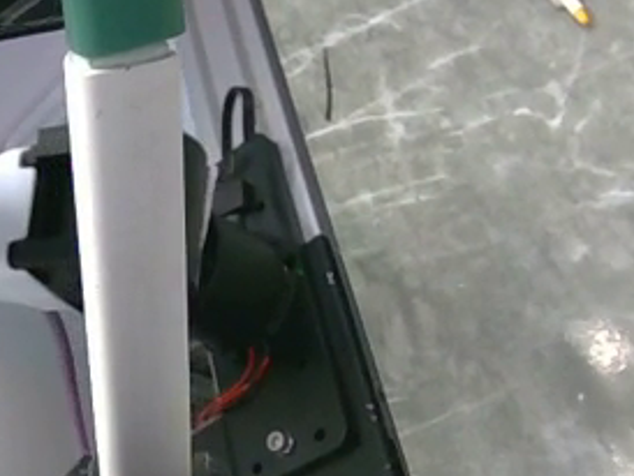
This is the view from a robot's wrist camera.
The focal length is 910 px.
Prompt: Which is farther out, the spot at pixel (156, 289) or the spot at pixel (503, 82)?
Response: spot at pixel (503, 82)

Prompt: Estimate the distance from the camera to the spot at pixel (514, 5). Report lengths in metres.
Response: 0.463

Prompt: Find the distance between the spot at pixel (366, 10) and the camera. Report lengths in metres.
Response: 0.528

